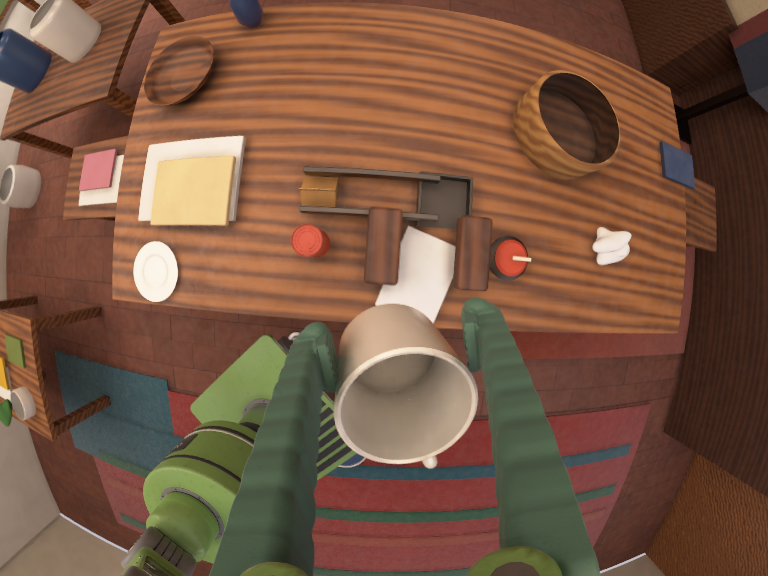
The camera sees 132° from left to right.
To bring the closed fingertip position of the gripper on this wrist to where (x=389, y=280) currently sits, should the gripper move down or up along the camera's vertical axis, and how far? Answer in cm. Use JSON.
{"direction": "up", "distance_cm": 5.4}

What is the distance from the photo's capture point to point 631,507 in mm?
1868

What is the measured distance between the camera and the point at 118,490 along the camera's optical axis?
5.580 ft

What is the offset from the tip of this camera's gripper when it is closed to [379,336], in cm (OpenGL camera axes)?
(-1.3, 0.7, 2.8)

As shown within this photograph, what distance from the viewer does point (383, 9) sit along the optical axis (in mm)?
785

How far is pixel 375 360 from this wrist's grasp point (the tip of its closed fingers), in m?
0.054

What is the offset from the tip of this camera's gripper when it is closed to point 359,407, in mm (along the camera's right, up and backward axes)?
(-29, -55, -12)

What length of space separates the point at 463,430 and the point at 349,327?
115 millimetres

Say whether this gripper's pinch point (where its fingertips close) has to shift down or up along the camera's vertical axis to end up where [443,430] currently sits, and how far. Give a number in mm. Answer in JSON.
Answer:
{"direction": "down", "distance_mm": 63}

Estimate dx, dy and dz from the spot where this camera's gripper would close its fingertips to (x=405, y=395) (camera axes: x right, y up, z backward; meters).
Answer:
(0.008, -0.056, -0.045)

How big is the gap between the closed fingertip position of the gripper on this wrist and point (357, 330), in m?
0.030

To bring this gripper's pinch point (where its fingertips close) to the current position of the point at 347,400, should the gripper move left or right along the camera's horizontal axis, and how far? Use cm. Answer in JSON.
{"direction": "left", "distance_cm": 3.7}

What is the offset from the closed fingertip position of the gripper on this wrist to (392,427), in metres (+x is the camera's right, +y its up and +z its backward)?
(-0.004, -0.069, -0.006)

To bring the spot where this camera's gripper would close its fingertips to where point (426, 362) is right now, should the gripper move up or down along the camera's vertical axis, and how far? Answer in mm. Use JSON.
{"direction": "down", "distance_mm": 28}

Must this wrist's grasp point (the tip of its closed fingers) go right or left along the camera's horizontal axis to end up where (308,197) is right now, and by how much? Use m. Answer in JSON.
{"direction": "left", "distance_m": 0.199}

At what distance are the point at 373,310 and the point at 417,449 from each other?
0.109 meters

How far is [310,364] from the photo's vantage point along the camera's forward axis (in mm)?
179

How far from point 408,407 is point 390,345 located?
0.099 meters

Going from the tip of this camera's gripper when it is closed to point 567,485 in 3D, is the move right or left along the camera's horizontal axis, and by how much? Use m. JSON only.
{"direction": "right", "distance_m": 0.034}

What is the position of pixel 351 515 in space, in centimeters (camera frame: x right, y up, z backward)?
(-20.3, -142.0, -173.4)
